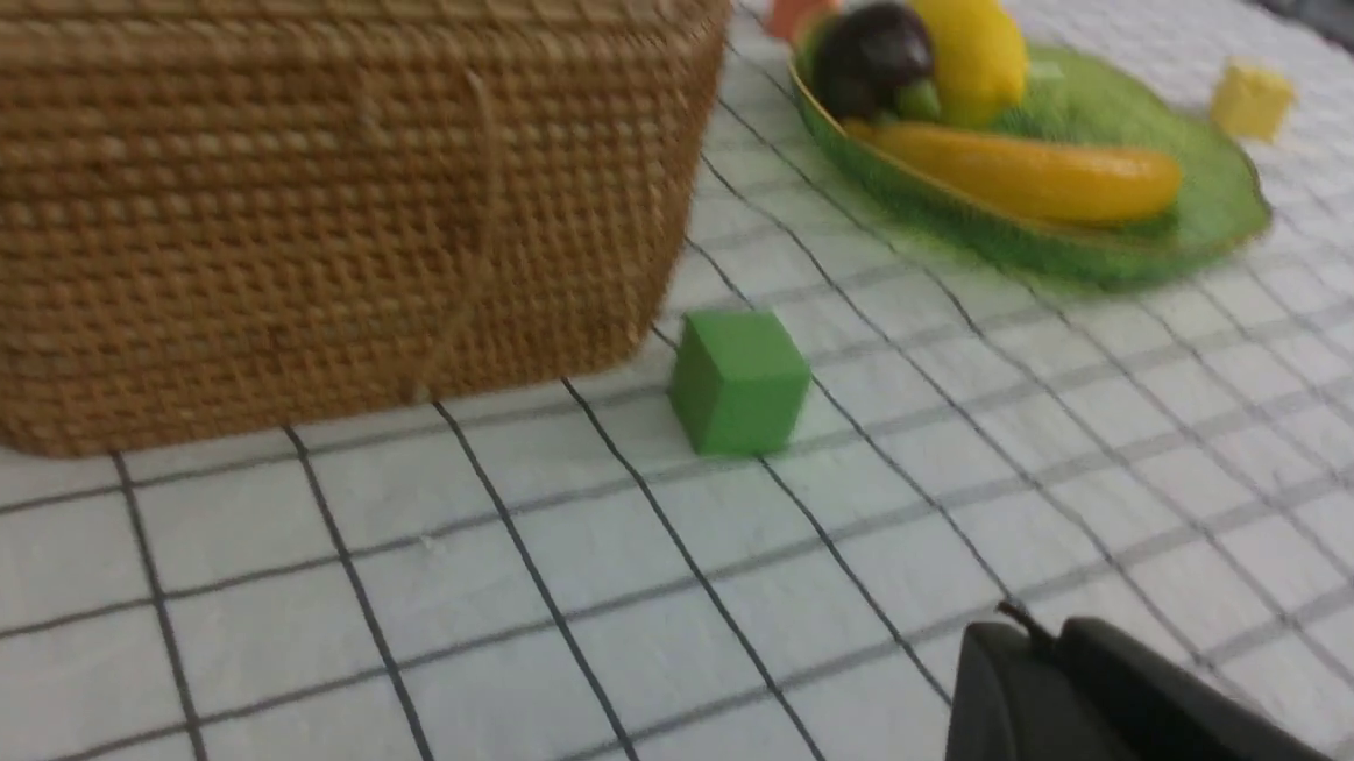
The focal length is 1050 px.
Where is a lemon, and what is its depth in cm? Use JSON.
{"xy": [969, 106], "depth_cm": 57.1}
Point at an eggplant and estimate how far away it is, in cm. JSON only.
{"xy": [876, 54], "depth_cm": 53.0}
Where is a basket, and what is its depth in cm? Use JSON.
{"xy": [266, 213], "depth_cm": 27.7}
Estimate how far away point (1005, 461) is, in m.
0.386
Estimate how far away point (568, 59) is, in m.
0.289
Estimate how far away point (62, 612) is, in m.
0.259
